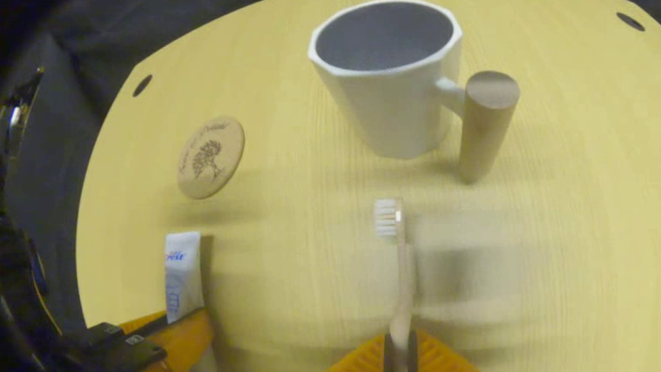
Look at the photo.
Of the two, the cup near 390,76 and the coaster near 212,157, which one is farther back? The coaster, by depth.
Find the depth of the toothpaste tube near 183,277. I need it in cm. 21 cm, roughly.
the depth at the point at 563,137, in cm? 16 cm from the camera.
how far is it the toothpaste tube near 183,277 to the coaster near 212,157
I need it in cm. The distance is about 13 cm.
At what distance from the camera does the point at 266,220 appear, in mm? It's 227 mm away.
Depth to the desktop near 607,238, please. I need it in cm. Looks like 13 cm.
